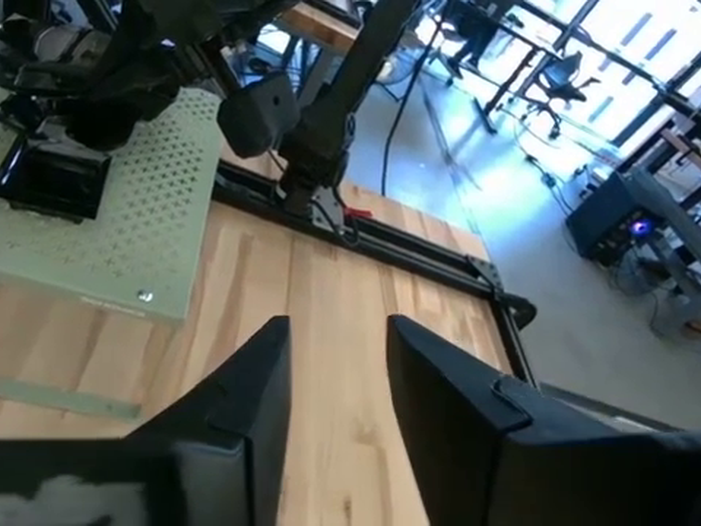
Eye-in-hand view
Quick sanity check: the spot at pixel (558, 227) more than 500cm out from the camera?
no
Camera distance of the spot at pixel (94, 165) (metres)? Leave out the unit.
0.325
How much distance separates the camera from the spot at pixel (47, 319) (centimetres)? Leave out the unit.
40.7
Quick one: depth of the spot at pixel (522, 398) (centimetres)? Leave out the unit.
7.0
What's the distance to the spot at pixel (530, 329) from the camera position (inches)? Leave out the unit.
98.3
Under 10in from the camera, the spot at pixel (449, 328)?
no
